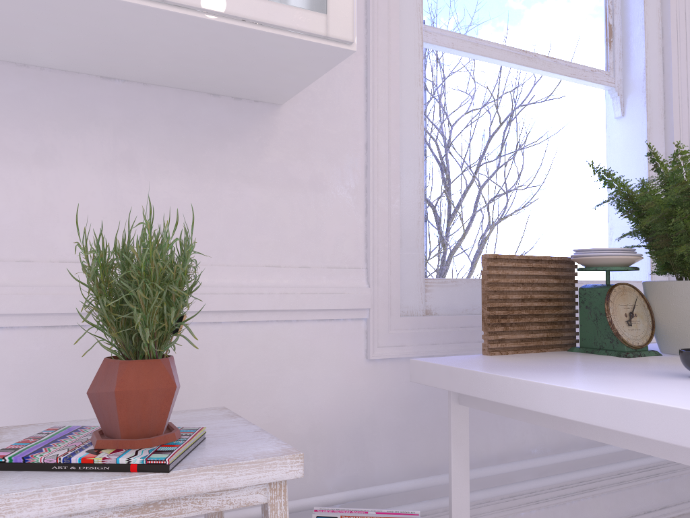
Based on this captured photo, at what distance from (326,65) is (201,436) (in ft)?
2.52

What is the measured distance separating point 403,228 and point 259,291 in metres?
0.49

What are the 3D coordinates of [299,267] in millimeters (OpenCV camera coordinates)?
(-115, 21, 1508)

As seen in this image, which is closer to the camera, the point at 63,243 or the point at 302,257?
the point at 63,243

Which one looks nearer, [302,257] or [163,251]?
[163,251]

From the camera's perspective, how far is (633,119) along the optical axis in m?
2.29

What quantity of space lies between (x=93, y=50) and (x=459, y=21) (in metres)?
1.25

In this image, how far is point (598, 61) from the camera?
230cm

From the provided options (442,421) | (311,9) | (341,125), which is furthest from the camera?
(442,421)

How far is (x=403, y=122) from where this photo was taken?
1.72 m

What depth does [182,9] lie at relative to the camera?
39.7 inches

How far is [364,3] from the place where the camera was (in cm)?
163

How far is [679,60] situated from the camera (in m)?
2.29

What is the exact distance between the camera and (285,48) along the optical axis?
3.78 feet

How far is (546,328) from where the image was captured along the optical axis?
4.82 ft

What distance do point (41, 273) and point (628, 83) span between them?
2157 mm

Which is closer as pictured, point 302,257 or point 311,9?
point 311,9

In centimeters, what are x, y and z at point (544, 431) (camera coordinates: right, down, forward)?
(63, 54, 188)

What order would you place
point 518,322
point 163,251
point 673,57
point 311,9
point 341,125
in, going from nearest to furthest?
point 163,251 < point 311,9 < point 518,322 < point 341,125 < point 673,57

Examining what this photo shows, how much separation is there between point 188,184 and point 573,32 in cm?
163

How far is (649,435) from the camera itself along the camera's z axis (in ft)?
2.65

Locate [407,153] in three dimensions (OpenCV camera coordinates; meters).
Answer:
(0.18, -0.30, 1.72)

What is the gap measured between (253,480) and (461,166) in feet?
9.92
